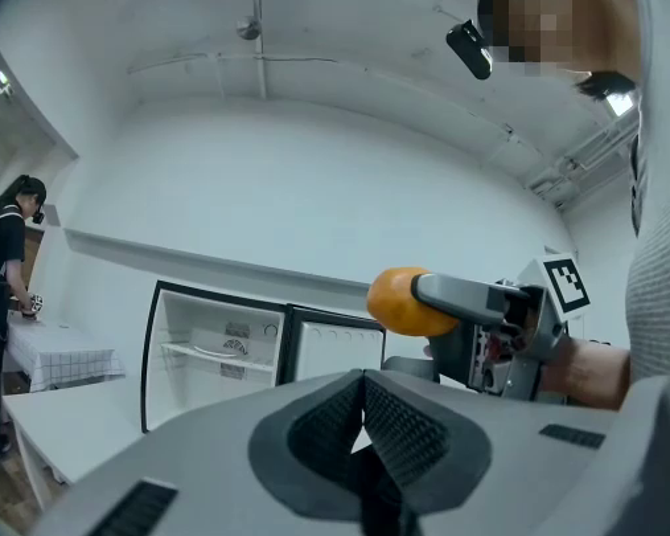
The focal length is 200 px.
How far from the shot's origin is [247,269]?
51.03 inches

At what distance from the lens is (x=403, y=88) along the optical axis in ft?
4.349

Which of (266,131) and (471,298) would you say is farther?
(266,131)

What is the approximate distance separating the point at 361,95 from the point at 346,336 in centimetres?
201.9

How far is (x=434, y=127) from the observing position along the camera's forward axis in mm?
1601

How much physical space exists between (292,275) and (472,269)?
1.330 m

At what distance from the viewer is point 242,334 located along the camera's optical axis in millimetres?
683

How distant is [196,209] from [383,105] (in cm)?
182.1

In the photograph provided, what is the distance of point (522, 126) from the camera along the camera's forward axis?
126.7 centimetres

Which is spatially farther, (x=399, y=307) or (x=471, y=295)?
(x=399, y=307)

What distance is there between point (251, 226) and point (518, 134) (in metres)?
2.442

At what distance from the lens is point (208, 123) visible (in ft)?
4.831

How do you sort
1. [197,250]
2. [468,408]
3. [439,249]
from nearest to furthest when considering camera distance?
[468,408]
[197,250]
[439,249]

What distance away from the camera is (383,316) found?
0.179 meters

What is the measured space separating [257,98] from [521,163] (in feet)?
9.682

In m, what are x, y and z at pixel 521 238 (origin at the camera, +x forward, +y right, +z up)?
(1.492, 1.855, 0.303)

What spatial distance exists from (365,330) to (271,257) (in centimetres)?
79.3

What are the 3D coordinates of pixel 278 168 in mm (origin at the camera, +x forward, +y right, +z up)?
(1392, -434, 735)

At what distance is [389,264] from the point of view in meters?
1.264

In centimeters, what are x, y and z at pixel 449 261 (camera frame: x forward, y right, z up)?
(131.5, 84.0, 5.1)

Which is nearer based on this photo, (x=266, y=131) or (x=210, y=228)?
(x=210, y=228)

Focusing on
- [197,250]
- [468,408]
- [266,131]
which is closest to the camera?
[468,408]

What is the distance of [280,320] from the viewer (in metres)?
0.522
